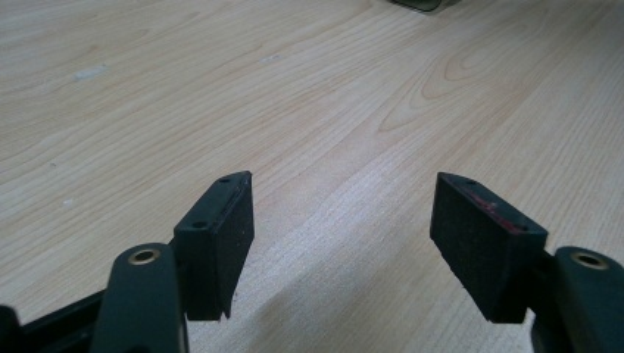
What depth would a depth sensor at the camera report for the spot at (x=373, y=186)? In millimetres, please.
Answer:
155 millimetres
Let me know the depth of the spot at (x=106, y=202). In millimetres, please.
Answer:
148 millimetres
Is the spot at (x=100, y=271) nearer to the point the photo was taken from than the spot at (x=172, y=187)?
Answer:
Yes
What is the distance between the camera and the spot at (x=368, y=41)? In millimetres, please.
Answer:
254 millimetres
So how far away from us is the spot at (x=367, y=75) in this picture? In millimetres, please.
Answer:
221 millimetres
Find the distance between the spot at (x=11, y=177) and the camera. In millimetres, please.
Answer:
158 millimetres
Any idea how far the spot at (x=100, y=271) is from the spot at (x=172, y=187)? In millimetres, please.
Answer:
46 millimetres
